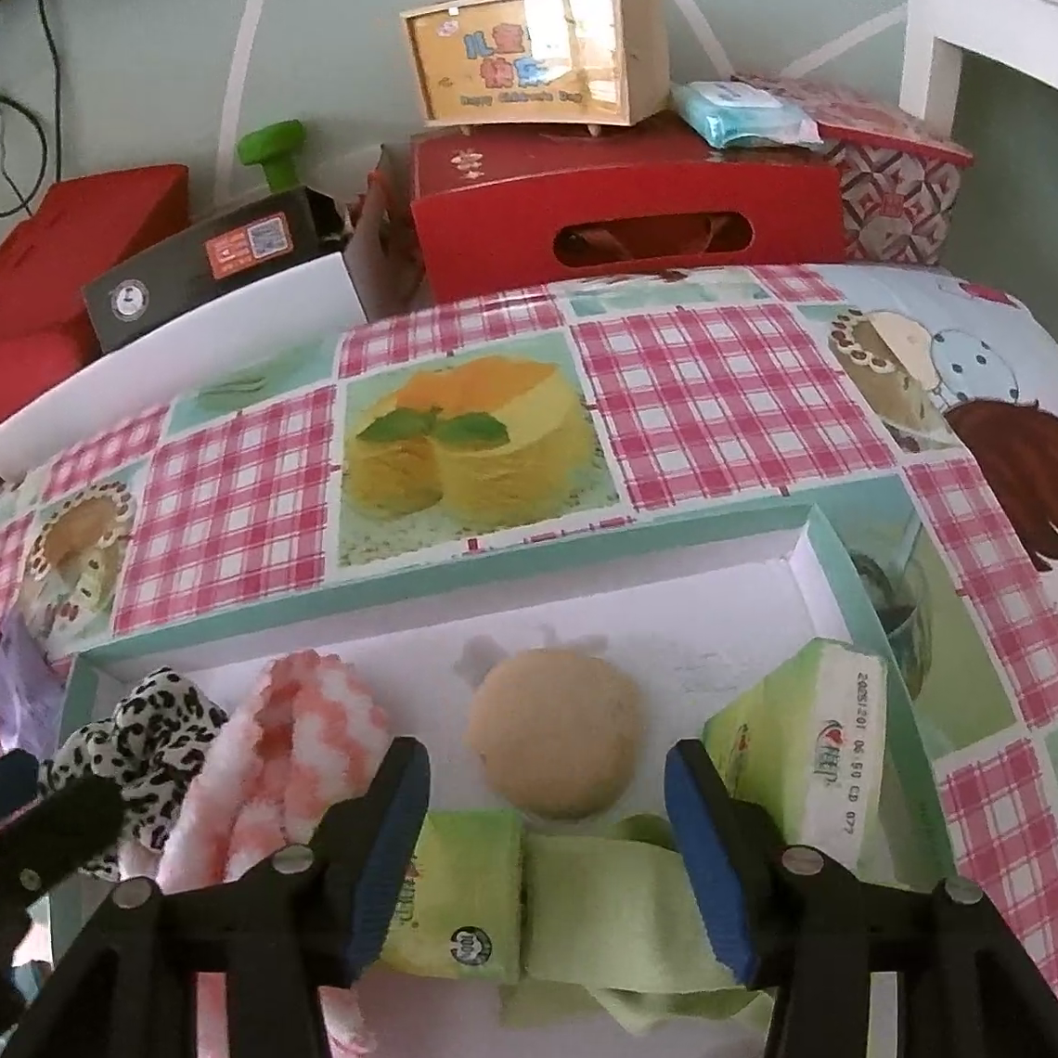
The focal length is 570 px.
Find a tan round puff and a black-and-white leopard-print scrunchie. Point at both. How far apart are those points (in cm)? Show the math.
Tan round puff: at (554, 736), depth ≈ 16.2 cm
Black-and-white leopard-print scrunchie: at (147, 736), depth ≈ 14.3 cm
Offset in the image plane ≈ 12.6 cm
Depth offset = 16.2 - 14.3 = 1.9 cm
Total distance = √(offset in the image plane² + depth offset²) = √(12.6² + 1.9²) = 12.7 cm
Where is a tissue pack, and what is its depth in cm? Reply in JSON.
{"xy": [452, 903], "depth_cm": 12.9}
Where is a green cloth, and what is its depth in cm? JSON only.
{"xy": [606, 911], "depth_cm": 11.7}
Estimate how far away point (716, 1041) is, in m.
0.120
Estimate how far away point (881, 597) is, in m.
0.183
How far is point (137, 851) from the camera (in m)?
0.126
